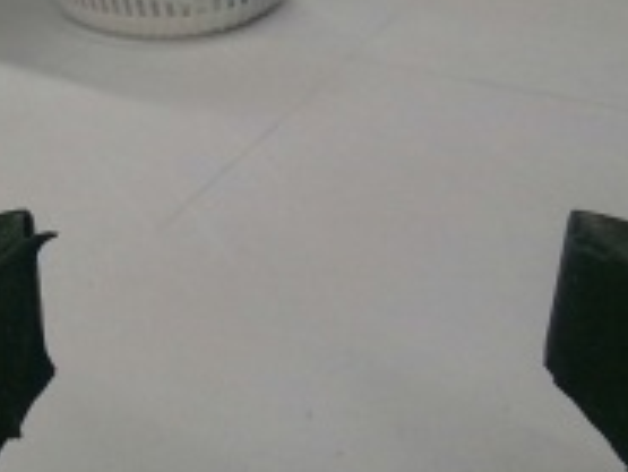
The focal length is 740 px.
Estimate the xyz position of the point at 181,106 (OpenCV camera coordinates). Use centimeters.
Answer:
(-5.3, -5.1, 29.0)

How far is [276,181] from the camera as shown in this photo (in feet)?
0.81

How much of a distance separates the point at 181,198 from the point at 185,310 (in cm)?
5.3

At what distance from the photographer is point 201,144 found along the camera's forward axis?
267mm

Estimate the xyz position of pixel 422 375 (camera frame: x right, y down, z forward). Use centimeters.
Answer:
(2.6, 3.4, 18.3)

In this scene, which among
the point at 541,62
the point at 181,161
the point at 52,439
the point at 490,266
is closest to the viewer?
the point at 52,439

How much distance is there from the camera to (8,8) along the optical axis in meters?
0.38

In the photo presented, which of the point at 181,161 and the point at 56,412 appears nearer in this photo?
the point at 56,412

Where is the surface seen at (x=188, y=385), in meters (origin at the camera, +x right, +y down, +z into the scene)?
(-0.031, 0.037, 0.180)

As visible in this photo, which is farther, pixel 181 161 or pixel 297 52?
pixel 297 52

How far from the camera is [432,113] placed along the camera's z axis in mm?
279

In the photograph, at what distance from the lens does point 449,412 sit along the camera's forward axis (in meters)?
0.17

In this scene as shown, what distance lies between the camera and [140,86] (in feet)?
1.00

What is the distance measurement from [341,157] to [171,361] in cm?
10.3

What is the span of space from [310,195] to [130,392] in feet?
0.30

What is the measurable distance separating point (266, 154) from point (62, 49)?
139 mm

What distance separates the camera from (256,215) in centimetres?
23.3

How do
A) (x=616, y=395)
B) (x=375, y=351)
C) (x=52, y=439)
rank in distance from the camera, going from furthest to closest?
(x=375, y=351), (x=52, y=439), (x=616, y=395)

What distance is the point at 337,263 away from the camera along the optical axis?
0.708 feet

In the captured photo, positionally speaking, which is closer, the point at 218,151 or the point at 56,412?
the point at 56,412

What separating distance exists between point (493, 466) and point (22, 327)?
11.2 cm

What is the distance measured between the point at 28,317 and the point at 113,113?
20.8 centimetres

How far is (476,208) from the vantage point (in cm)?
23.5
